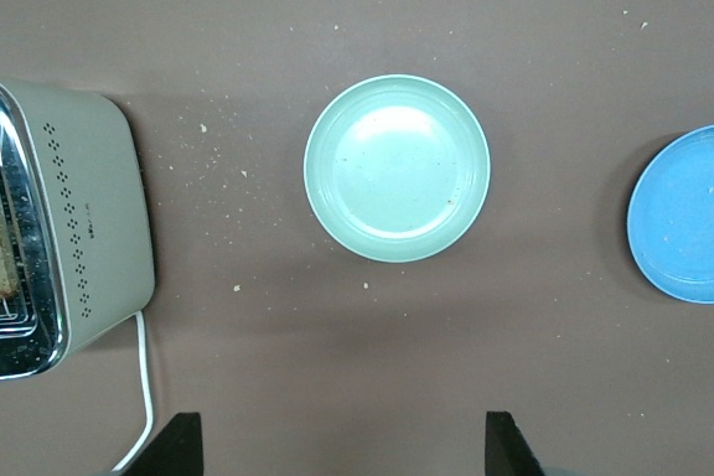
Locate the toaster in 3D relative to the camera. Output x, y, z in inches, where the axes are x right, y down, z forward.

(-10.3, -3.0, 15.4)

